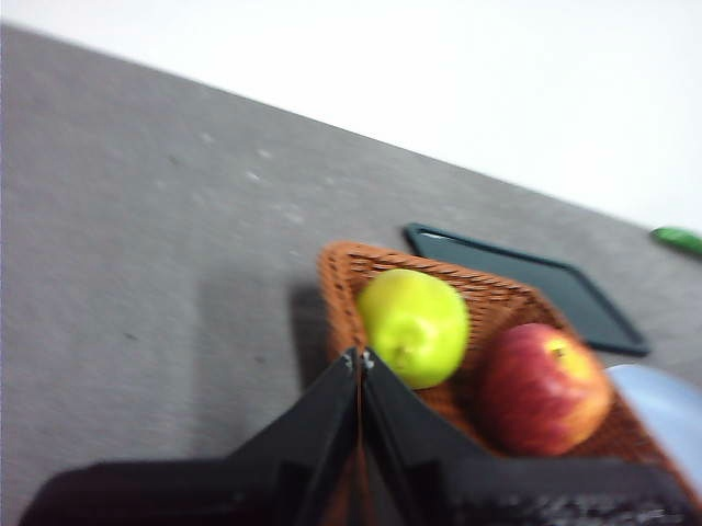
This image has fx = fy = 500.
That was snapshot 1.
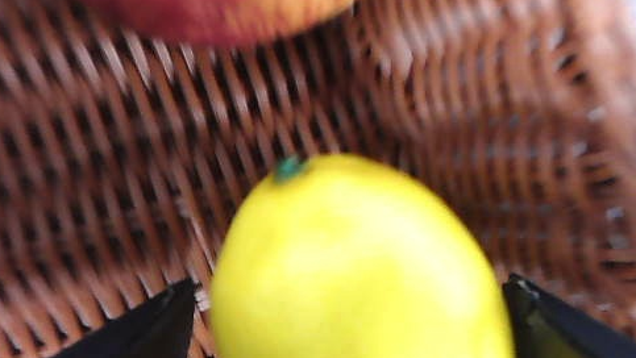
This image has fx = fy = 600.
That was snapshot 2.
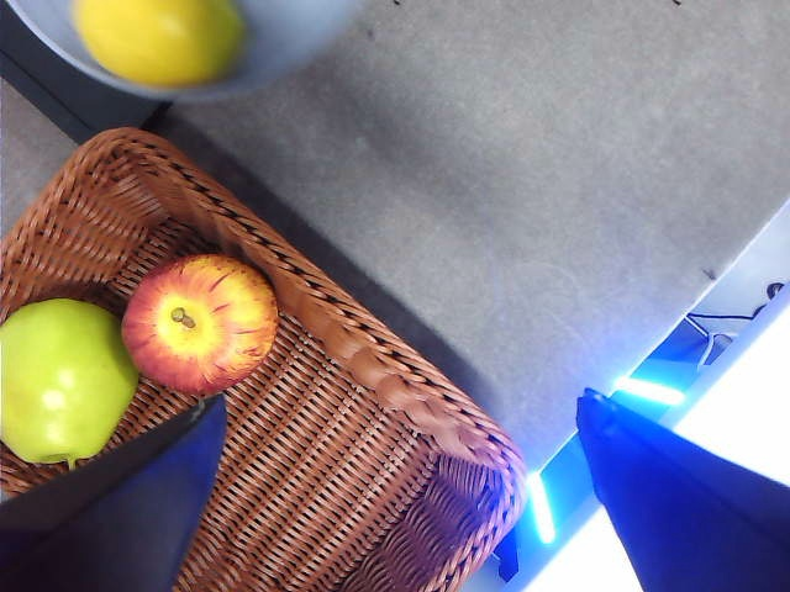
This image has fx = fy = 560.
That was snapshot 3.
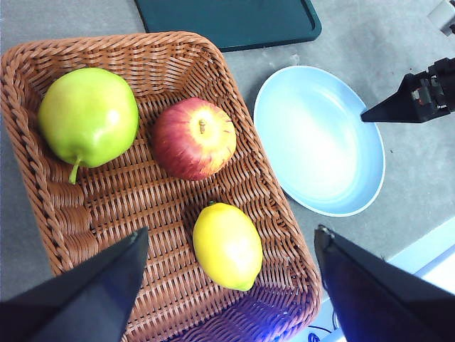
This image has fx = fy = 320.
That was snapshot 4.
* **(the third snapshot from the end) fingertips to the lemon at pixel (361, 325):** 29 mm.
